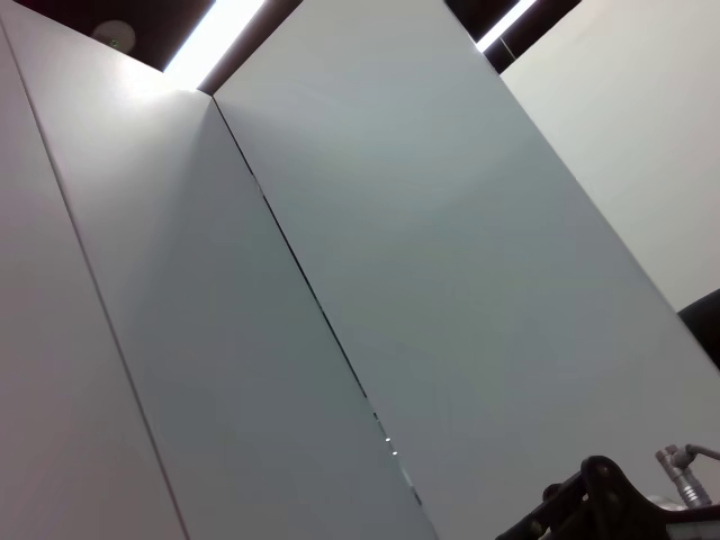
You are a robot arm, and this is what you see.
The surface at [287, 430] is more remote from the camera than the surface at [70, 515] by 0.3 m.
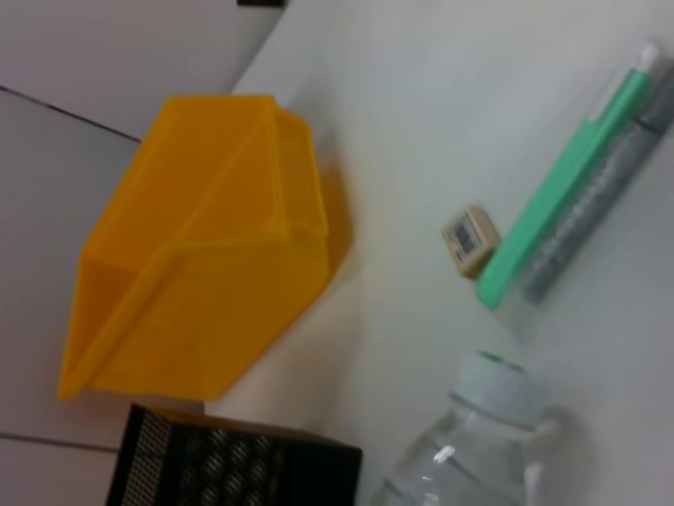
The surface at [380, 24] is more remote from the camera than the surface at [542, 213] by 0.2 m.
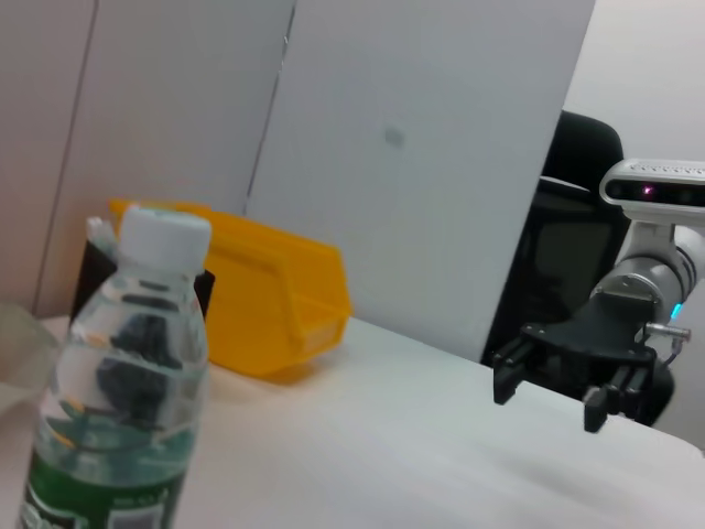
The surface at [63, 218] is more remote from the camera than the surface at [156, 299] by 0.4 m.
